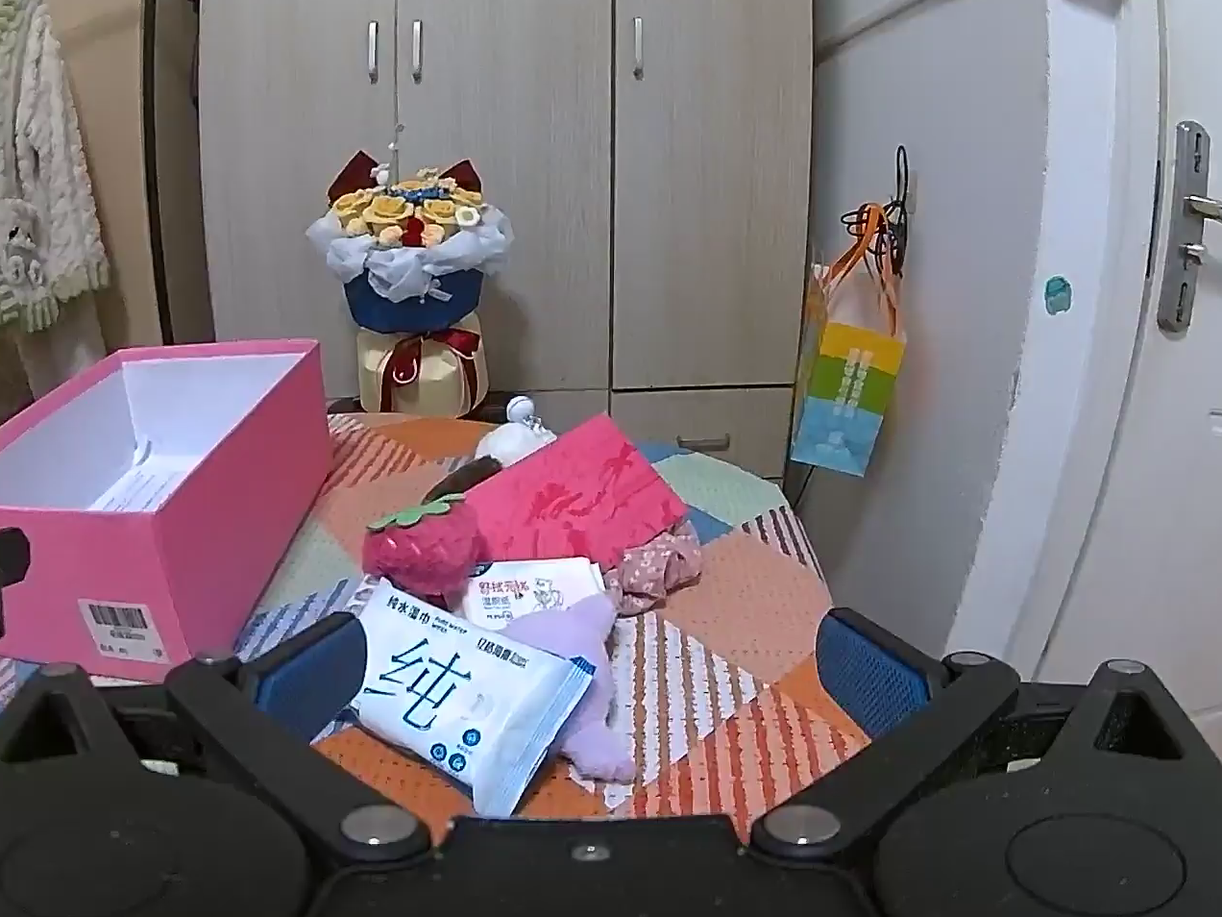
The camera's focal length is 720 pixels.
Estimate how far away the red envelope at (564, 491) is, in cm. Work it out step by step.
True span ~ 8.6 cm
Opposite edges: (541, 450), (608, 567)
Apparent span = sqrt((608 - 541)**2 + (567 - 450)**2) = 135 px
Depth = focal length * true span / apparent span = 720 * 8.6 / 135 = 45.9 cm
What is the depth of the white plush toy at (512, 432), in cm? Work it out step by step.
True span ~ 4.9 cm
Opposite edges: (476, 456), (537, 417)
Apparent span = sqrt((537 - 476)**2 + (456 - 417)**2) = 72 px
Depth = focal length * true span / apparent span = 720 * 4.9 / 72 = 49.0 cm
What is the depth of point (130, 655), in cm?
31.8
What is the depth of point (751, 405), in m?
1.30
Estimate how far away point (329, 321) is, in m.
1.15
